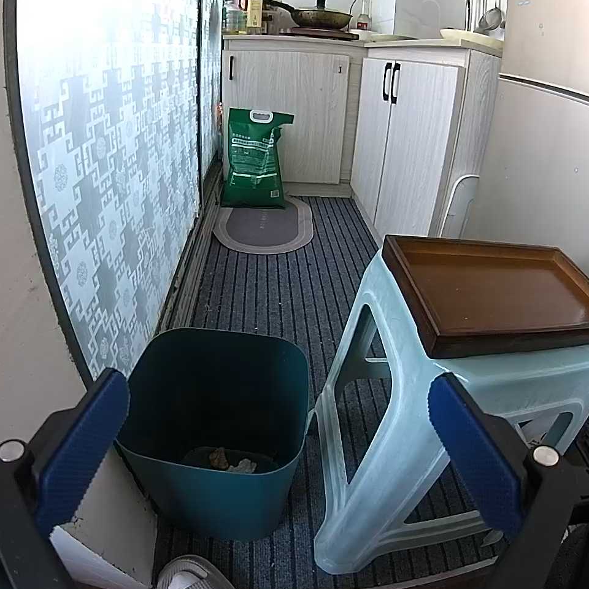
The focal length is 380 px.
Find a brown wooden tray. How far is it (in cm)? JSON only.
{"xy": [475, 299], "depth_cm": 34.4}
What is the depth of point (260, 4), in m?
1.319
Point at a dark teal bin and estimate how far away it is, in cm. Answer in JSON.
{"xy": [205, 391], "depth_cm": 56.9}
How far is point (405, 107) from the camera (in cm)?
97.6
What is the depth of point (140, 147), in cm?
57.8
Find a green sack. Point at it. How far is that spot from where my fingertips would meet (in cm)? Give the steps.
Where the fingertips would meet: at (274, 365), depth ≈ 13.1 cm
Green sack: at (253, 183), depth ≈ 152.4 cm
Ahead = object depth − fingertip depth = 152.4 − 13.1 = 139.3 cm
Right of the fingertips ≈ -8.9 cm
Down from the fingertips ≈ -38.0 cm
Total distance = √(ahead² + right² + down²) = √(139.3² + (-8.9)² + (-38.0)²) = 144.7 cm
